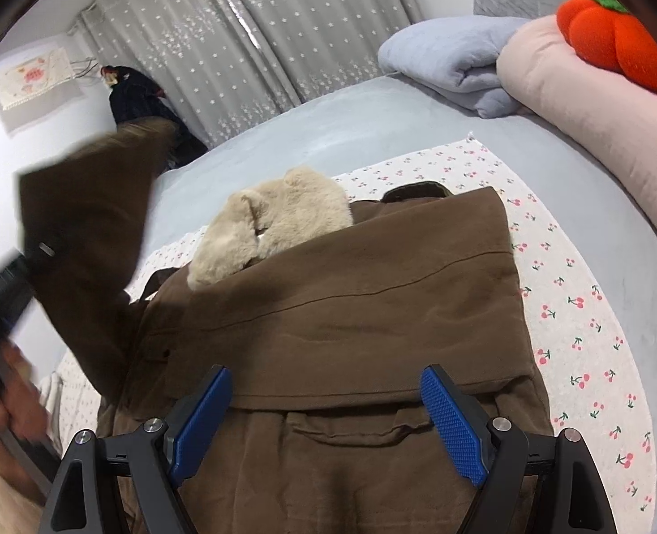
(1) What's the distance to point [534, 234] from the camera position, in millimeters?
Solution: Estimated at 247 millimeters.
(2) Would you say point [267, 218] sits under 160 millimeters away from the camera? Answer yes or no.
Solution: No
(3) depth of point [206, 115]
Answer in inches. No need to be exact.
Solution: It's about 76 inches away.
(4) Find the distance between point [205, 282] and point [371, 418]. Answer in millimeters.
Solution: approx 278 millimeters
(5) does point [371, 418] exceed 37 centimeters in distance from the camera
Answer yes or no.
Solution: No
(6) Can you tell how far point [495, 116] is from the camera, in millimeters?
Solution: Point [495, 116] sits about 458 millimeters away.
